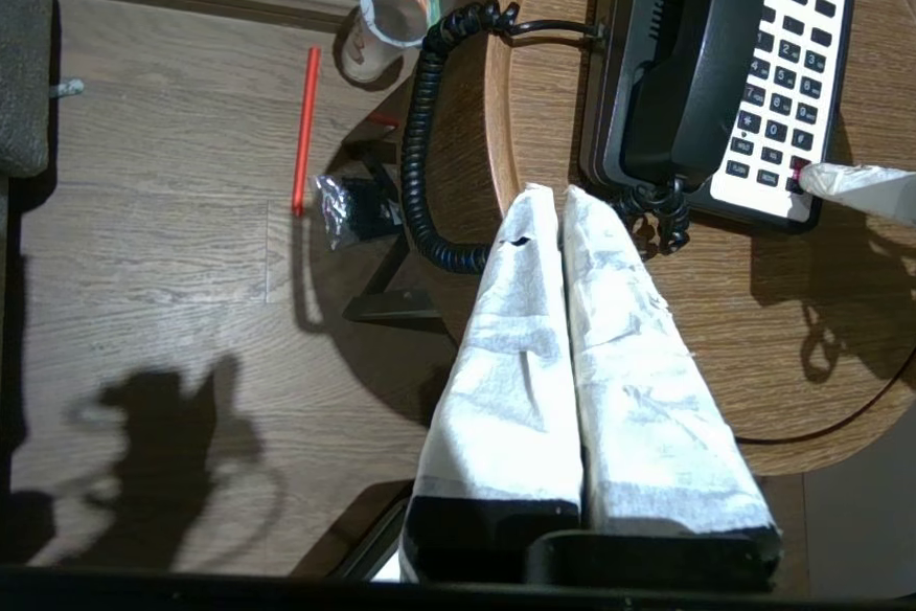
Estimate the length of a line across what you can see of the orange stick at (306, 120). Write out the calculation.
Physical span ≈ 23.3 cm
Edges: (296, 215), (314, 47)
Apparent span = √((314 - 296)² + (215 - 47)²) = 169 px
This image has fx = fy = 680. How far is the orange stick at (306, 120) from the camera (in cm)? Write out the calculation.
Depth = focal length × physical span / apparent span = 680 × 23.3 / 169 = 93.8 cm
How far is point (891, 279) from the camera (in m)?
0.455
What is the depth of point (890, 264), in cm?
45.5
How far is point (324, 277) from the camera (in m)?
0.896
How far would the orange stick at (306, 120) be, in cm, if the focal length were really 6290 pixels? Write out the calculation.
Depth = focal length × physical span / apparent span = 6290 × 23.3 / 169 = 867.2 cm
